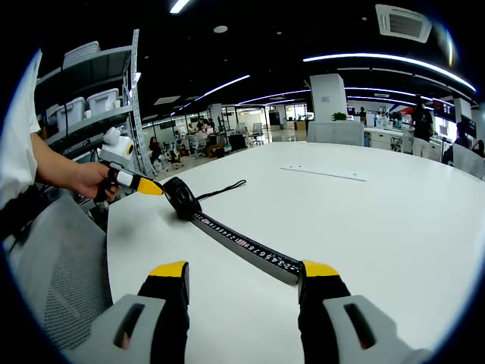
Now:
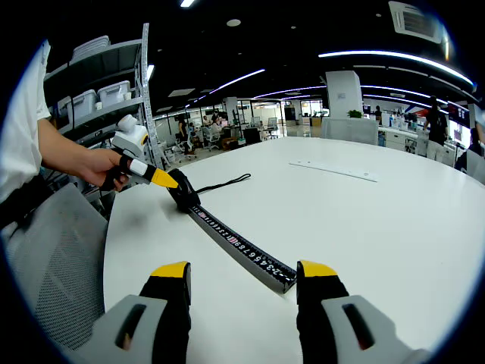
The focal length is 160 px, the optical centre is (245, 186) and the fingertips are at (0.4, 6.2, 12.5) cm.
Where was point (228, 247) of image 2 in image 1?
[237, 249]
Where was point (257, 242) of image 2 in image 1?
[263, 242]
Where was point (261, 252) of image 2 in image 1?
[271, 251]
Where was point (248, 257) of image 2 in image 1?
[259, 256]
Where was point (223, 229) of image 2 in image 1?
[229, 233]
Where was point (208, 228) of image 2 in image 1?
[214, 233]
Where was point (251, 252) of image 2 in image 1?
[261, 251]
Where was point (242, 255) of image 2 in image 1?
[252, 255]
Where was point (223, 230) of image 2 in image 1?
[229, 234]
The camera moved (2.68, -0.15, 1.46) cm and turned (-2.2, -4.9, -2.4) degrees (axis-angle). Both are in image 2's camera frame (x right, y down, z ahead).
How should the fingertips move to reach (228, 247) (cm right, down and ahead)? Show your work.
Same point in image 1: (237, 249)
Lens distortion: small
Corrected for the turn = (237, 249) rotated by (2.2, 4.9, 2.4) degrees = (248, 242)
Parallax in x = 248 - 228 = 20 px
Pixels from centre = 248 - 245 = 3 px
Depth = (focal length × move right - pixels from centre × move ahead) / parallax = (160 × 2.68 - 3 × 1.46) / 20 = (428.8 - 4.38) / 20 = 424.42 / 20 = 21.2 cm
Right of the camera ≈ -2.4 cm
Down from the camera ≈ 8.5 cm
Offset = (right, down, depth) - fingertips = (-2.4, 8.5, 21.2) - (0.4, 6.2, 12.5) = (-2.8, 2.3, 8.7) cm
Is that point where the fingertips would close? no
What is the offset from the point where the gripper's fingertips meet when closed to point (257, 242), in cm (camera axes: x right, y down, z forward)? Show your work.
Same point in image 1: (263, 242)
Lens distortion: small
Corrected for the turn = (263, 242) rotated by (2.2, 4.9, 2.4) degrees = (274, 237)
Parallax in x = 274 - 257 = 17 px
Pixels from centre = 274 - 245 = 29 px
Depth = (focal length × move right - pixels from centre × move ahead) / parallax = (160 × 2.68 - 29 × 1.46) / 17 = (428.8 - 42.34) / 17 = 386.46 / 17 = 22.7 cm
Right of the camera ≈ 1.8 cm
Down from the camera ≈ 8.2 cm
Offset = (right, down, depth) - fingertips = (1.8, 8.2, 22.7) - (0.4, 6.2, 12.5) = (1.4, 2.0, 10.2) cm
Is that point where the fingertips would close? no
